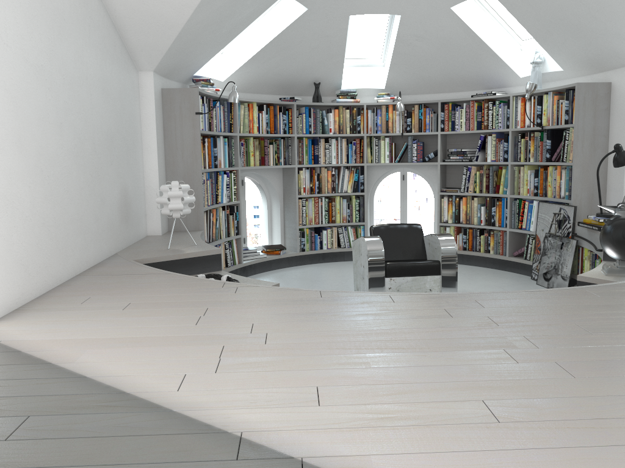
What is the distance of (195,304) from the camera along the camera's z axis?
2621mm

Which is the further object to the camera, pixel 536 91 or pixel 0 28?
pixel 536 91

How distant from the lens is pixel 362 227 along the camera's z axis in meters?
7.13

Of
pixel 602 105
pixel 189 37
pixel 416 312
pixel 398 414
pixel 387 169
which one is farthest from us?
pixel 387 169

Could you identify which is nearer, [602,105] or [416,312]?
[416,312]

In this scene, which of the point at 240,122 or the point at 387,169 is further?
the point at 387,169

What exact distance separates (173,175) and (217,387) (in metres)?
3.79

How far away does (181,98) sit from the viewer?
5108 millimetres

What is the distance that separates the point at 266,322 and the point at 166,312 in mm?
510

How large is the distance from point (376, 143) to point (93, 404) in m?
5.85

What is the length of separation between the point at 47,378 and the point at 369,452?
3.66 ft

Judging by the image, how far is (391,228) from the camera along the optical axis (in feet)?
17.4

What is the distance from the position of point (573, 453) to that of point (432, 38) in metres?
5.61

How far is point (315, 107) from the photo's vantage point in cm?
711

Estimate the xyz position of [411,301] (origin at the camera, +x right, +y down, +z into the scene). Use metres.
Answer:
(0.48, 0.40, 2.61)

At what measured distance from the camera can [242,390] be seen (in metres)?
1.65

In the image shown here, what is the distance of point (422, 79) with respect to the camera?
22.5ft

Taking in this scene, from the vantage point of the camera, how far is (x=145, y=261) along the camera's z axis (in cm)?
386

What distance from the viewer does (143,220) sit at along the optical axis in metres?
4.86

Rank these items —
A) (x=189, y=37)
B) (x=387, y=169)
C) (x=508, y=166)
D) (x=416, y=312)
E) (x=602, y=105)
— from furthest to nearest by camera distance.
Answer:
1. (x=387, y=169)
2. (x=508, y=166)
3. (x=602, y=105)
4. (x=189, y=37)
5. (x=416, y=312)

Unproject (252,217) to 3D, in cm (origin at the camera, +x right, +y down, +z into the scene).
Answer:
(-305, 0, 2772)

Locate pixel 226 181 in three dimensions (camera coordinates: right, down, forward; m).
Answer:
(-0.94, -0.40, 5.94)

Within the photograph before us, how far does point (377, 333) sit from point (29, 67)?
7.27 ft
